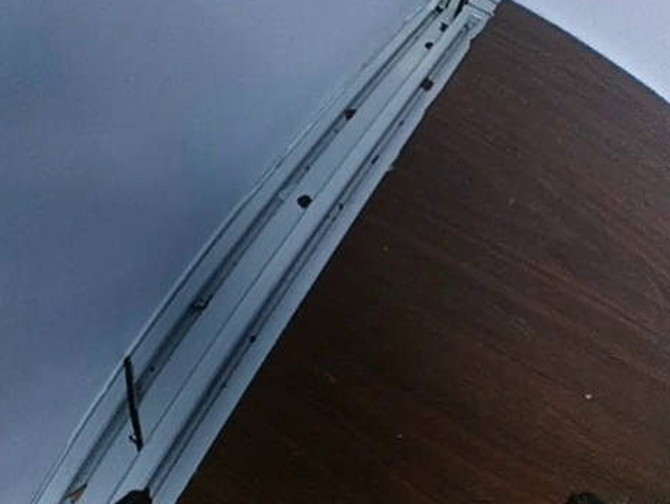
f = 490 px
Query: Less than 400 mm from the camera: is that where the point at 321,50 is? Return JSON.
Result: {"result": true}
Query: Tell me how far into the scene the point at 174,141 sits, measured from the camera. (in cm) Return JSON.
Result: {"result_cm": 17.4}
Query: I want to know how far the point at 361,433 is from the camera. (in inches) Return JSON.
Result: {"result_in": 7.7}
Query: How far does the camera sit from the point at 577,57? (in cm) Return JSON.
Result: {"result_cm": 37.6}
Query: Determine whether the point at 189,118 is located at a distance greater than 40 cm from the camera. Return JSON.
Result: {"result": false}
